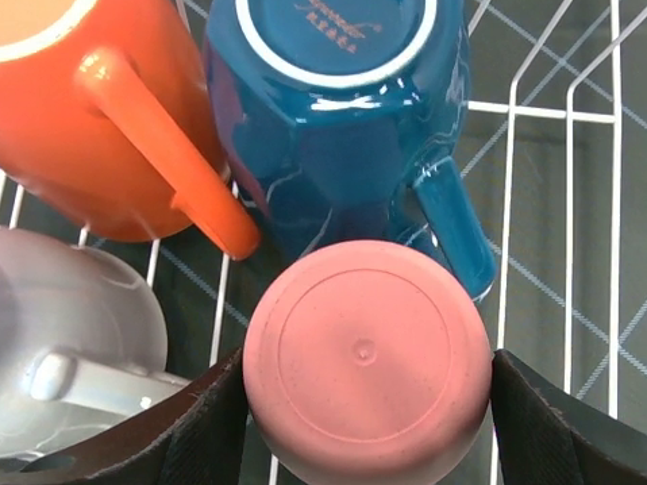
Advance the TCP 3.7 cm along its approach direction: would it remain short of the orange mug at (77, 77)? yep
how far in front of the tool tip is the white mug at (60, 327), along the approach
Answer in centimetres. 1.1
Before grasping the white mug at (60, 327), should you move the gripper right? nope
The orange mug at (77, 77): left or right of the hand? left
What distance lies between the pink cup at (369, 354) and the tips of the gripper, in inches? 1.1
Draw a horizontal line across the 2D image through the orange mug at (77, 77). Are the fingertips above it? nope
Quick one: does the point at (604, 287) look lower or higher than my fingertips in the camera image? higher
